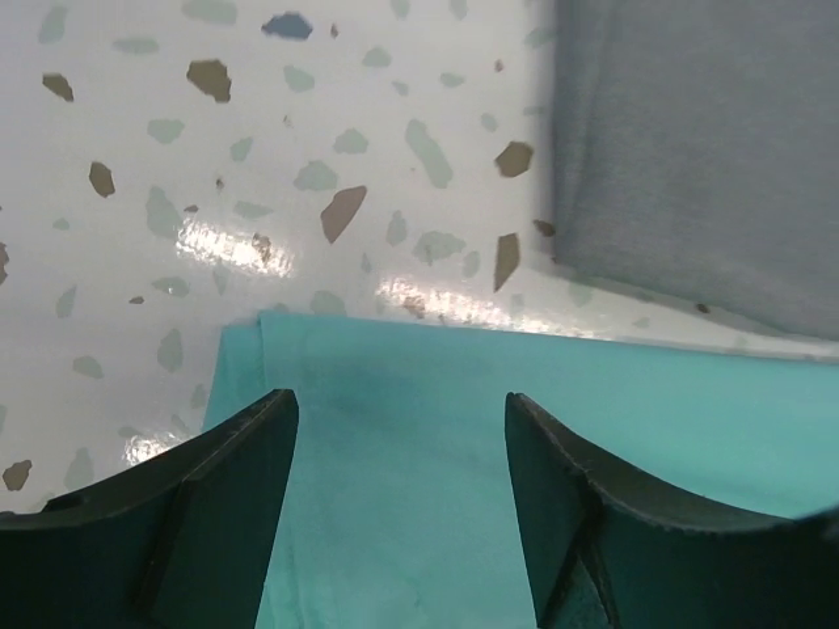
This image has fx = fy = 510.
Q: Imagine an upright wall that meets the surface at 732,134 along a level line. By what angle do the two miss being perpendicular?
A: 5°.
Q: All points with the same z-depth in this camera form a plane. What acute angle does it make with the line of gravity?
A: 81°.
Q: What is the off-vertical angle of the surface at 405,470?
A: 88°.
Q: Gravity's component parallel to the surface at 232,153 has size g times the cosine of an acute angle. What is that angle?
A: 90°.
